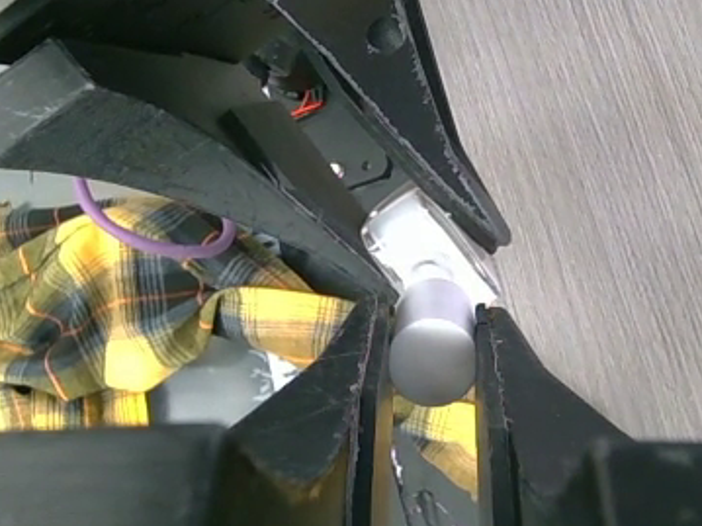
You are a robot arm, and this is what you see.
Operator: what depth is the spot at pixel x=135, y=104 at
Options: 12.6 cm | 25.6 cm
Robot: 12.6 cm
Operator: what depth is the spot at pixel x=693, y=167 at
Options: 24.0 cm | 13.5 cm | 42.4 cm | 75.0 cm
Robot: 42.4 cm
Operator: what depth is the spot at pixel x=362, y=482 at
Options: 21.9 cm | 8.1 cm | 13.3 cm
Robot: 8.1 cm
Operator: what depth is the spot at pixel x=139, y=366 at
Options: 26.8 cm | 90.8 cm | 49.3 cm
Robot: 49.3 cm
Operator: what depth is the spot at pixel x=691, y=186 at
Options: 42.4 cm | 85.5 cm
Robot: 42.4 cm
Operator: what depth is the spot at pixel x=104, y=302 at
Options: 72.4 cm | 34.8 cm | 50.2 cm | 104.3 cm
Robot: 50.2 cm
